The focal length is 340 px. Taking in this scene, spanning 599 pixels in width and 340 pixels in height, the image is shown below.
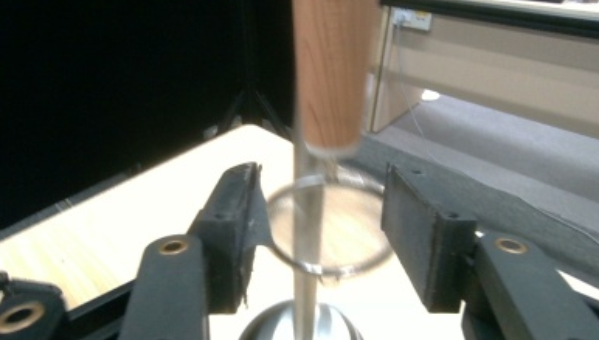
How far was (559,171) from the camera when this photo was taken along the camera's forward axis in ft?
5.693

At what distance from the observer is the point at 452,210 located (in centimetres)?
7.5

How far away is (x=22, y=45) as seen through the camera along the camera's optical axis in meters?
0.853

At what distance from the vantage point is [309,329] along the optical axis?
0.272 meters

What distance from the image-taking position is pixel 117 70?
3.527 feet

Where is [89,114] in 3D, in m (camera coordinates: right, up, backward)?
(-0.676, 0.180, -1.060)

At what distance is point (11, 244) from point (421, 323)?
0.520 m

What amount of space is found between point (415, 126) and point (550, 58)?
0.832m

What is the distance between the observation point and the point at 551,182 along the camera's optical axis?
1.666 m

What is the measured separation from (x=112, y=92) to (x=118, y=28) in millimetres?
203

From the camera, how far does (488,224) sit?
1448 mm

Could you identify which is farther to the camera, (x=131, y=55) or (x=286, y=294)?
(x=131, y=55)

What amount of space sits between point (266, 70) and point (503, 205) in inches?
48.43

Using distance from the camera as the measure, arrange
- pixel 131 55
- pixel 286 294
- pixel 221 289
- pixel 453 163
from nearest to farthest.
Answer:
pixel 221 289
pixel 286 294
pixel 131 55
pixel 453 163

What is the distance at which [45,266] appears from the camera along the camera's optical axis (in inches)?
16.19

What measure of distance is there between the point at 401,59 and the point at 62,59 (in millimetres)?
1423

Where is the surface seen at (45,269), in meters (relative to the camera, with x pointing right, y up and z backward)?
(-0.313, -0.123, -0.407)

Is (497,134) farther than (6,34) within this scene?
Yes

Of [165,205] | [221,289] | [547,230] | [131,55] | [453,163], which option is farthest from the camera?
[453,163]

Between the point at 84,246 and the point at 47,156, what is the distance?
30.37 inches

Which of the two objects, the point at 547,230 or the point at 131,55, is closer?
the point at 131,55

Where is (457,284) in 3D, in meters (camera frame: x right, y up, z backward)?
(0.035, -0.026, -0.076)

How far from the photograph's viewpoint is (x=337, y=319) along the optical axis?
35.5 cm
